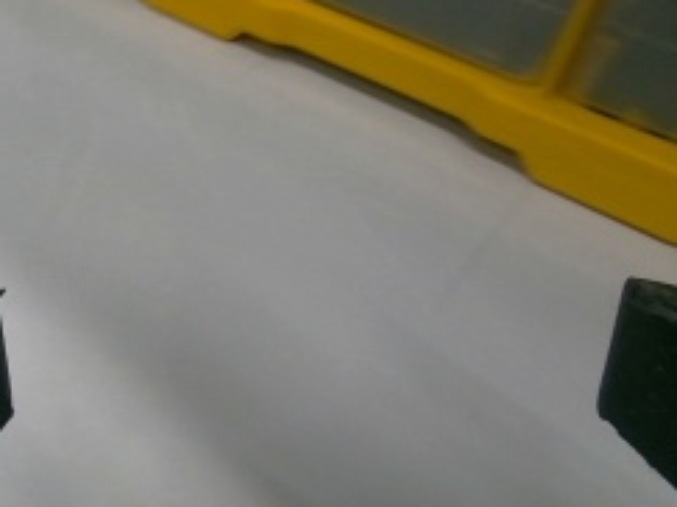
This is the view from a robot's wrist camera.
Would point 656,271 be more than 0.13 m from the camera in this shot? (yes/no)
Yes

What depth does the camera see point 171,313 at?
0.160 m

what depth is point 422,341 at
0.168 m

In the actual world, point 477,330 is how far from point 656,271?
0.068 m

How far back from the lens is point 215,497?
0.127 m

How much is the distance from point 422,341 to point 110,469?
0.087 m

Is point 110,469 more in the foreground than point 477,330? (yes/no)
Yes

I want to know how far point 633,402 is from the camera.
0.090 m

